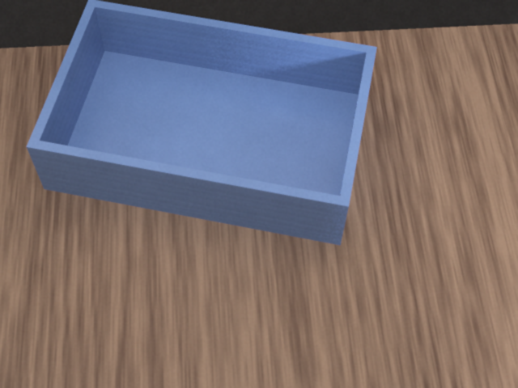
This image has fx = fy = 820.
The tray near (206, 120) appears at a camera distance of 0.346 metres.
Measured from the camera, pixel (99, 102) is 0.350 metres away.
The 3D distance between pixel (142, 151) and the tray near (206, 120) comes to 0.030 metres.
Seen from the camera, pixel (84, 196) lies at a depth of 0.329 metres.
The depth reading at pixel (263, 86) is 0.355 metres.
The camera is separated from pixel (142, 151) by 0.338 metres.
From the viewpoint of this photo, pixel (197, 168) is 0.334 metres away.
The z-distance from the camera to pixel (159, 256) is 0.317 metres.
